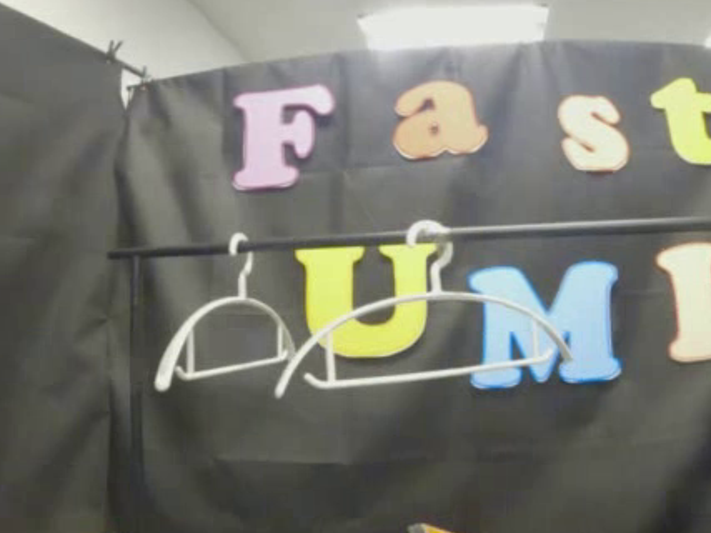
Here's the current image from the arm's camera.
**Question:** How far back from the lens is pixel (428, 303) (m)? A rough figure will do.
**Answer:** 1.26 metres from the camera.

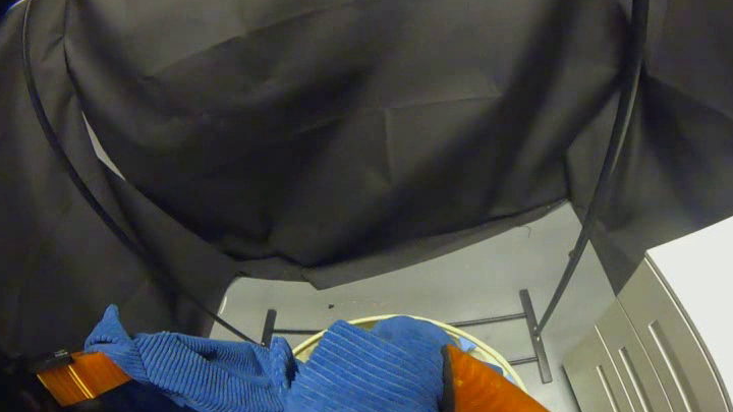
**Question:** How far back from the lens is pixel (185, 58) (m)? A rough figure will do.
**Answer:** 0.63 metres from the camera.

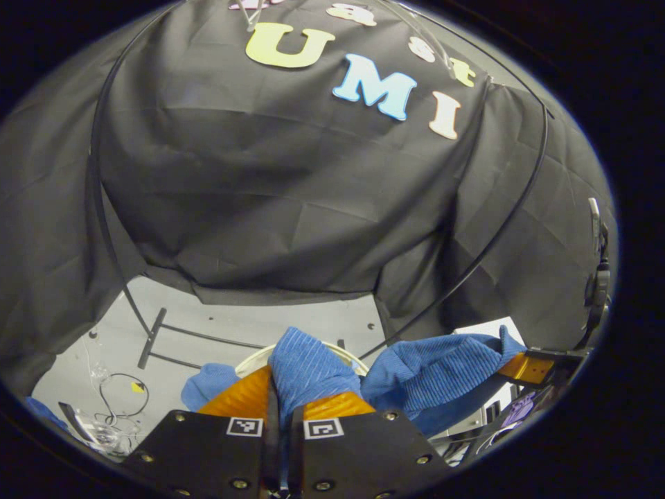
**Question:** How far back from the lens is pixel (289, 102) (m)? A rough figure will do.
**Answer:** 0.59 metres from the camera.

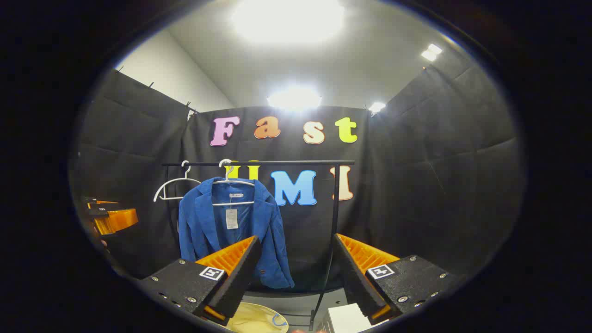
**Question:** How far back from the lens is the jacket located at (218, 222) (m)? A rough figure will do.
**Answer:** 0.46 metres from the camera.

